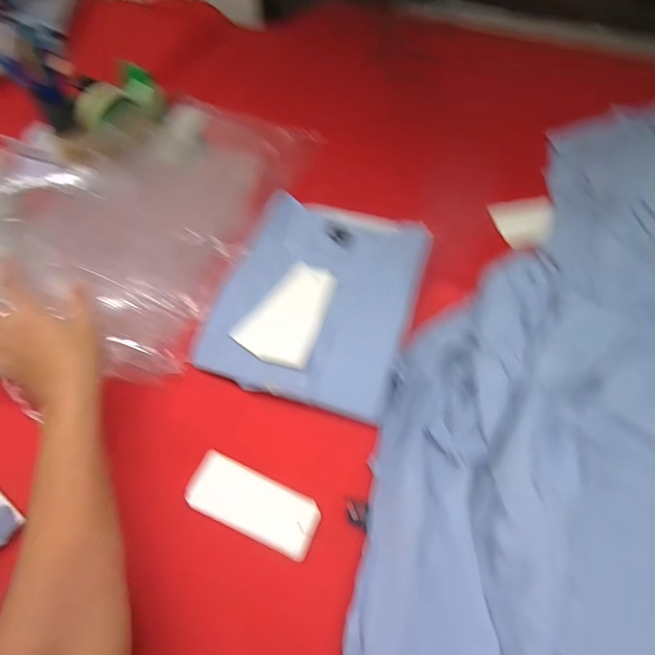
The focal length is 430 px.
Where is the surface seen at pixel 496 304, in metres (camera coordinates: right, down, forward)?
(0.182, -0.024, 0.463)

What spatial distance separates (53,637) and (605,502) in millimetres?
435

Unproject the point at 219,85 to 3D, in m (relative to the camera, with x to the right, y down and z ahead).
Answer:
(-0.203, -0.455, 0.808)

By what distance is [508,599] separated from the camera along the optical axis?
13.57 inches

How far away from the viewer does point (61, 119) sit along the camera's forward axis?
0.582 metres

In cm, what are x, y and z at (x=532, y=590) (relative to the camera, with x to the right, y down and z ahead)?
(16.4, 21.0, 34.4)

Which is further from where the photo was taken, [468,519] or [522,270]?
[522,270]

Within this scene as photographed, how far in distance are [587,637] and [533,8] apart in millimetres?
1244

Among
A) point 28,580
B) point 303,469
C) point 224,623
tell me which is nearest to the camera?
point 28,580

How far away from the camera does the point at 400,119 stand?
1068 mm

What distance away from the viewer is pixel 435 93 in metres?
1.081

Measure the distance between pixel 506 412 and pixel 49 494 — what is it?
0.392m

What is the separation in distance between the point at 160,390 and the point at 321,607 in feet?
0.844

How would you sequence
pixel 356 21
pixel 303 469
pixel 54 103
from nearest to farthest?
pixel 303 469 < pixel 54 103 < pixel 356 21

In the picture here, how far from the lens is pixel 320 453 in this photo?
44.4 cm

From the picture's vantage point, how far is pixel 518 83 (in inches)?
41.68

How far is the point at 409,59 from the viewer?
1059 mm

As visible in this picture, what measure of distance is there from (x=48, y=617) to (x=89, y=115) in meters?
0.586

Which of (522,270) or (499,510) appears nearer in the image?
(499,510)

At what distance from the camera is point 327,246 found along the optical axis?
20.20 inches

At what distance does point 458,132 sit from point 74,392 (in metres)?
1.073

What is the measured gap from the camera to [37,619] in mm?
281
